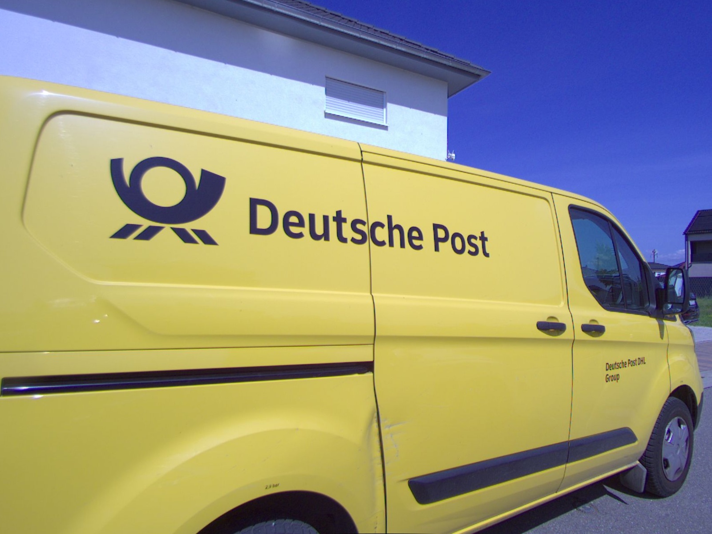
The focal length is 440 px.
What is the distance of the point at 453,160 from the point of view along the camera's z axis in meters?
2.00

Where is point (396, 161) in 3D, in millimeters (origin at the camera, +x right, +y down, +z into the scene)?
(169, -409, 1770)

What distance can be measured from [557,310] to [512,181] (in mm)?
694

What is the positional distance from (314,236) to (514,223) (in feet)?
3.79

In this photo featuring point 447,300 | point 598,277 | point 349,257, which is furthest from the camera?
point 598,277

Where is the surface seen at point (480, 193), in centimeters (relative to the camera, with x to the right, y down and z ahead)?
(61, -34, 209)

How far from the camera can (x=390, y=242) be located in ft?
5.17

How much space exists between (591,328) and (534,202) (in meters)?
0.74

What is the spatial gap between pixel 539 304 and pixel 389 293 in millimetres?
907

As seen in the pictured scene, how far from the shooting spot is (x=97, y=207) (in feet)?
4.66

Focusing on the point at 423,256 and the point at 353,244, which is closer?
the point at 353,244

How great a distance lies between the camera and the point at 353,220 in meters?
1.49

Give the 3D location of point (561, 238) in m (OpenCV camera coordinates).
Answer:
(1.14, -0.15, 2.35)

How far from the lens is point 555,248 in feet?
7.64

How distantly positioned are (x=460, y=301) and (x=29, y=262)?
147 centimetres

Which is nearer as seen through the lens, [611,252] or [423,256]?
[423,256]

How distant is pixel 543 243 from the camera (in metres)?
2.28

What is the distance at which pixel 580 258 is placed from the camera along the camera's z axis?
7.80 feet

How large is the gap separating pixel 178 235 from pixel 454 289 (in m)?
1.08

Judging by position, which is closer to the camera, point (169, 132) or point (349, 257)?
point (349, 257)

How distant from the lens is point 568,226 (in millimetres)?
2327

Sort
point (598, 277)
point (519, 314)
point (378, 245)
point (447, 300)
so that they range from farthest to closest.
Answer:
point (598, 277) → point (519, 314) → point (447, 300) → point (378, 245)

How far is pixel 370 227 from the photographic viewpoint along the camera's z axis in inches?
59.7
